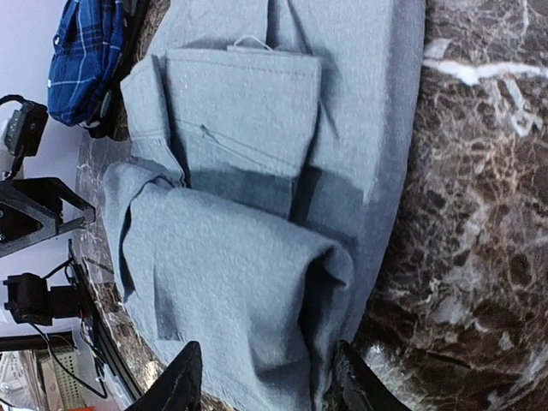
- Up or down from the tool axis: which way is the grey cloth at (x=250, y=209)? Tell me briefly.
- Move the gripper up.
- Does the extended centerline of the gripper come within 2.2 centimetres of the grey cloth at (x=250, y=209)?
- No
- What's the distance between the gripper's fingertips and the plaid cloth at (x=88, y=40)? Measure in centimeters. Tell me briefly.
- Approximately 42.1 centimetres.
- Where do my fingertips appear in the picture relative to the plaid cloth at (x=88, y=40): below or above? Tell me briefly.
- The fingertips appear below the plaid cloth at (x=88, y=40) in the picture.
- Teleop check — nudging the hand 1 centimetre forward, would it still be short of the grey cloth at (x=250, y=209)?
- Yes
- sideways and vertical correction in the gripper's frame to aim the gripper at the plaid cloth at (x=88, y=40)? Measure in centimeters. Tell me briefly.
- Move 24.2 centimetres left and 15.8 centimetres up.
